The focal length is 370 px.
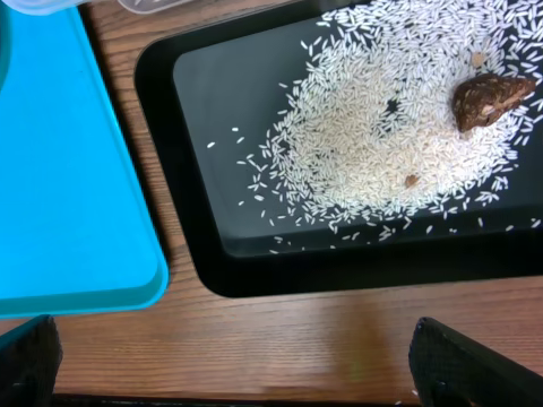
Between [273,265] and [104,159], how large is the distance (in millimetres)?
160

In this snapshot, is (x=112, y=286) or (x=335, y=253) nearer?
(x=335, y=253)

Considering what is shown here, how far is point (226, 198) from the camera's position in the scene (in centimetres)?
28.6

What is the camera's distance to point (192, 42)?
0.234 metres

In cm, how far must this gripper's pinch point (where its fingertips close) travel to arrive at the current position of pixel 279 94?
18.8

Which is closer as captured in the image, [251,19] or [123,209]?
[251,19]

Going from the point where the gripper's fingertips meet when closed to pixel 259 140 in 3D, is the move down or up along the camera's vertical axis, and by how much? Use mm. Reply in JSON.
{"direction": "up", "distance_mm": 79}

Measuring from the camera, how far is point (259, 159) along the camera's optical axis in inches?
10.63

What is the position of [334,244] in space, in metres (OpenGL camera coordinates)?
(0.048, -0.032, -0.294)

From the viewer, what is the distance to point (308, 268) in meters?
0.292

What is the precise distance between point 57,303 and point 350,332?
0.283m

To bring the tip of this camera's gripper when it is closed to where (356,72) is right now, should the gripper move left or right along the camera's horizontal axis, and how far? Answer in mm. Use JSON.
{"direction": "right", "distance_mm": 64}

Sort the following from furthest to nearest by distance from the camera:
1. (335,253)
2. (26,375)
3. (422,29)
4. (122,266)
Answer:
(122,266) > (335,253) > (422,29) > (26,375)

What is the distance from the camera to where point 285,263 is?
0.299 metres

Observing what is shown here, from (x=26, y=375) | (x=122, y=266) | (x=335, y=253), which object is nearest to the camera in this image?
(x=26, y=375)

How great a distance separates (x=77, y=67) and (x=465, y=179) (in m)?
0.284

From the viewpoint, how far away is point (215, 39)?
23.4 centimetres

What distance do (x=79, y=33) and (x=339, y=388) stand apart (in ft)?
1.225

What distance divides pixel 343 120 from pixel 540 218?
5.99 inches

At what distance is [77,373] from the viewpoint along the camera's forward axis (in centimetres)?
40.1

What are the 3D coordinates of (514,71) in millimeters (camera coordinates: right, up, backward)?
(142, 78, -231)

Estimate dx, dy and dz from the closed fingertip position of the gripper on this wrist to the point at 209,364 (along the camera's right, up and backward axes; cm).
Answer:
(-5.3, -13.0, -27.4)

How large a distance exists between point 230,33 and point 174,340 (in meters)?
0.287

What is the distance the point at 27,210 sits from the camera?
0.311m

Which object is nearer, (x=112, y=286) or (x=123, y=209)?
(x=123, y=209)

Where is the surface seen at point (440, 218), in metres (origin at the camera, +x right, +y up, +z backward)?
(0.120, -0.011, -0.276)

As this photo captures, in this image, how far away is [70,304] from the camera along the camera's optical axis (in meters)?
0.342
